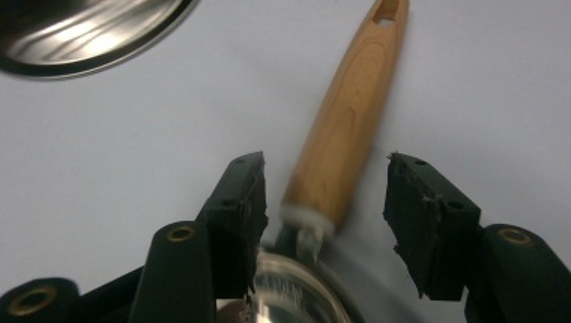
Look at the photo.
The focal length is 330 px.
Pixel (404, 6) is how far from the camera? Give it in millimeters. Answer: About 153 millimeters
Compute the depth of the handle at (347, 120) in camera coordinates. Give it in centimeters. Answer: About 12.0 centimeters
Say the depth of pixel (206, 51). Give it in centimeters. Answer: About 17.1 centimeters
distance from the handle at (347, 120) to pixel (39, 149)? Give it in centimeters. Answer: About 14.3 centimeters
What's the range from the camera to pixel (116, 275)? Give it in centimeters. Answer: About 12.4 centimeters
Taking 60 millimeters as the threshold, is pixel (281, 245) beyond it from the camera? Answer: Yes
